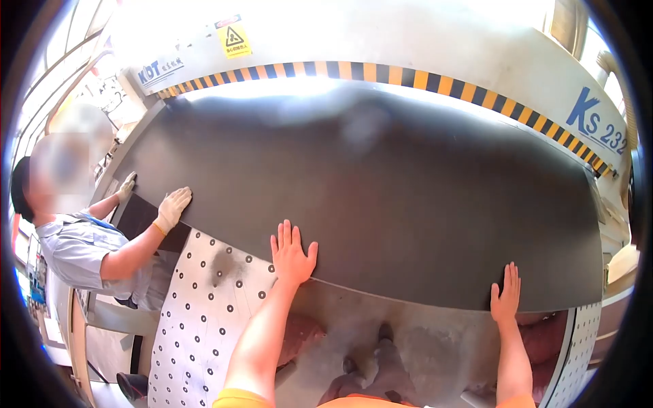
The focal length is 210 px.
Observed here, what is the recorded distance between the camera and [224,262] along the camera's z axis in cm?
53.9

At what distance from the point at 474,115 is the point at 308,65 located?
72.1cm

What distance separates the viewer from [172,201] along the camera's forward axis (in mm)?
607

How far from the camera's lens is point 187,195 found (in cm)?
65.8

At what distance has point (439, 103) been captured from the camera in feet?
2.16

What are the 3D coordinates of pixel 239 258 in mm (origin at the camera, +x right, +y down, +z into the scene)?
(-252, 172, 542)

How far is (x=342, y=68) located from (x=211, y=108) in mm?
782

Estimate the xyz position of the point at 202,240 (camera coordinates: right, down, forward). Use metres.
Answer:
(-0.411, 0.141, 0.586)

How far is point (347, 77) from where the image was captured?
750 millimetres

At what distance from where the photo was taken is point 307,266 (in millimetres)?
471

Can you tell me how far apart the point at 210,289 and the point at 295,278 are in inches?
11.50

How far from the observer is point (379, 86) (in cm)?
72.6

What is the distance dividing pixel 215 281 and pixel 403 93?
913mm

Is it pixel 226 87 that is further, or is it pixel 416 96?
pixel 226 87

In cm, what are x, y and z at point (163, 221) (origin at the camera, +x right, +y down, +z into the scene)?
(-60.3, 8.6, 58.7)

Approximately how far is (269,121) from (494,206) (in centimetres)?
98.3

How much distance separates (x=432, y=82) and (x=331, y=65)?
1.334 ft

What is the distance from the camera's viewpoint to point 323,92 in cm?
77.0

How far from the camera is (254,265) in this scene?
527mm
